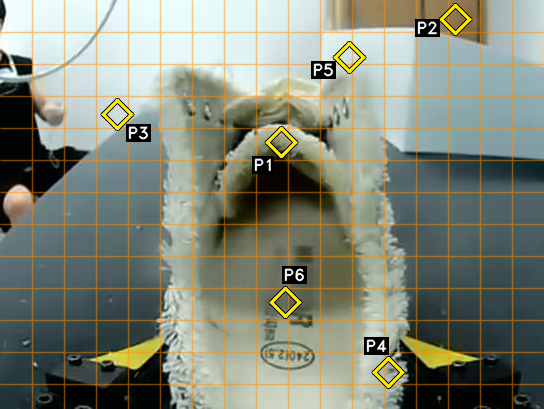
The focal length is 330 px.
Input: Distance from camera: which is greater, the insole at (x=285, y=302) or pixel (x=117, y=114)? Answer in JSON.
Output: {"value": "pixel (x=117, y=114)"}
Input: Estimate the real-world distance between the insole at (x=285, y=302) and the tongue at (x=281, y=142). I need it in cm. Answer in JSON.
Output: {"value_cm": 6.0}
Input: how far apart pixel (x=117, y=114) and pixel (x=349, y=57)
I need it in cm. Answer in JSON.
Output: {"value_cm": 134.0}
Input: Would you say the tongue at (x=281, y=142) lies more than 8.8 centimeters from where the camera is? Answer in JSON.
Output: {"value": true}
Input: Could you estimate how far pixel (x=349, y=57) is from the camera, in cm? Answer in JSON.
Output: {"value_cm": 47.8}
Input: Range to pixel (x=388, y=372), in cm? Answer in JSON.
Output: {"value_cm": 7.2}
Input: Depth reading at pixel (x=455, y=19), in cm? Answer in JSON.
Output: {"value_cm": 118.7}
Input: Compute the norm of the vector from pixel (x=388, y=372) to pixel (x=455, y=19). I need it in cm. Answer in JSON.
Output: {"value_cm": 168.3}
